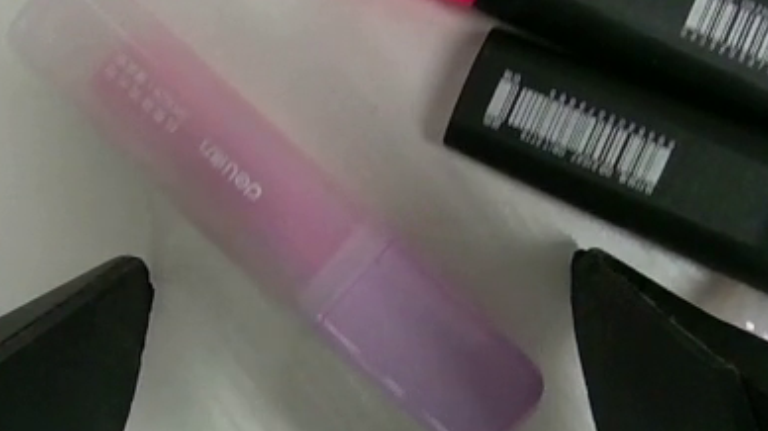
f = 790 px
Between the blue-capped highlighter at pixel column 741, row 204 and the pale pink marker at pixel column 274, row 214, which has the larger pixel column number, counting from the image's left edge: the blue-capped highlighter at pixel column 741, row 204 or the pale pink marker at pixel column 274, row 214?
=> The blue-capped highlighter
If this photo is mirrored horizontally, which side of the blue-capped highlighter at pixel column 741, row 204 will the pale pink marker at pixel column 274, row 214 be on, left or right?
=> Right
